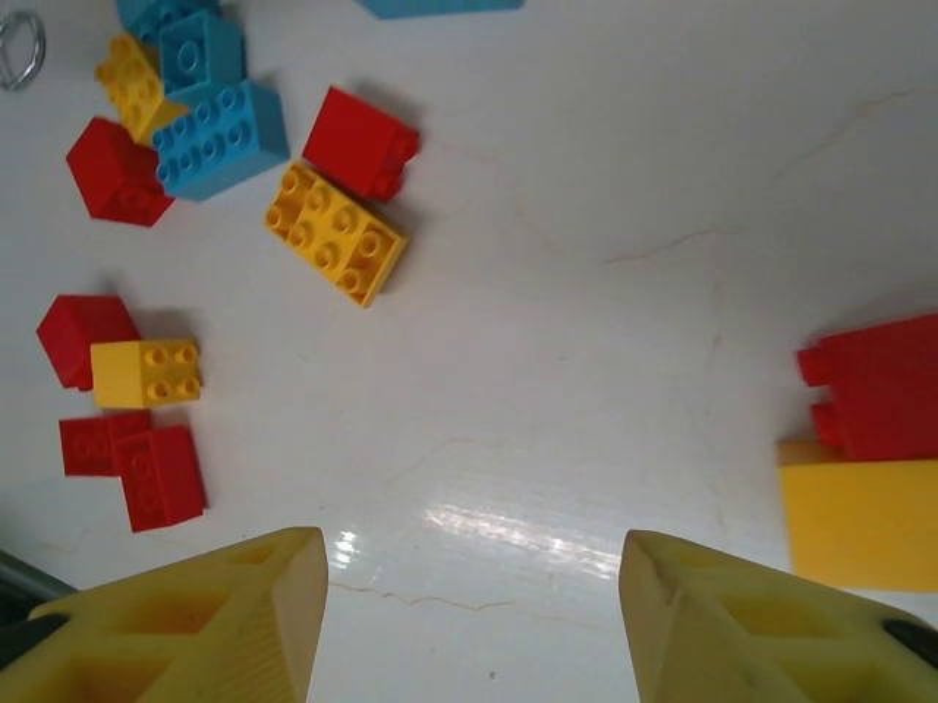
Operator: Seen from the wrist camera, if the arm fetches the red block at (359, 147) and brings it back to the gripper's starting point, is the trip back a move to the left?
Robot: no
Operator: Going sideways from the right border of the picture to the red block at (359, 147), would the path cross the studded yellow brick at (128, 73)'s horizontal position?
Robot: no
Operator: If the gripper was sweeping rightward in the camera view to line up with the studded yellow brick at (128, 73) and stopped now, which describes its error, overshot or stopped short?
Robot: overshot
